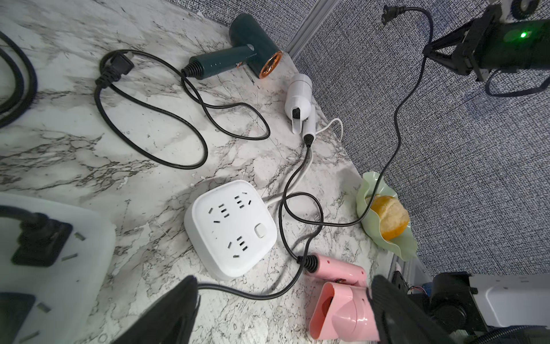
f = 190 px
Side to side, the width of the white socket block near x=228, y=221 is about 97 millimetres.
